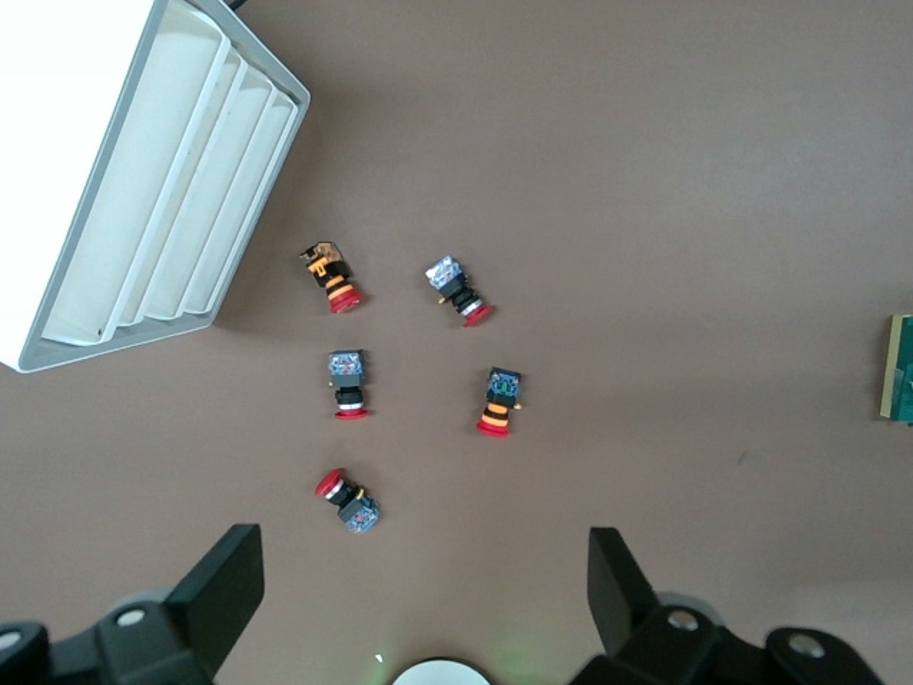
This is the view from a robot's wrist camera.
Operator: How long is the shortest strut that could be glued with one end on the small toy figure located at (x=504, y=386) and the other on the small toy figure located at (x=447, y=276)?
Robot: about 5.5 cm
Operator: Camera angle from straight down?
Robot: about 9 deg
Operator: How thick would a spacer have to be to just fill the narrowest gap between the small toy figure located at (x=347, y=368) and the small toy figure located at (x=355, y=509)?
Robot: about 6.8 cm
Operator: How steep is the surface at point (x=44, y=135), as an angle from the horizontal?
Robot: about 2 deg
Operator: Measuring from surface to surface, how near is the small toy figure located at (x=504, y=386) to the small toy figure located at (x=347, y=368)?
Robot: about 12.8 cm
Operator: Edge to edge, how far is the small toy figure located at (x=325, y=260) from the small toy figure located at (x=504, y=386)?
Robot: about 16.6 cm
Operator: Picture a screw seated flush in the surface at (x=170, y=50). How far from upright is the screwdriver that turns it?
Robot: about 85 deg
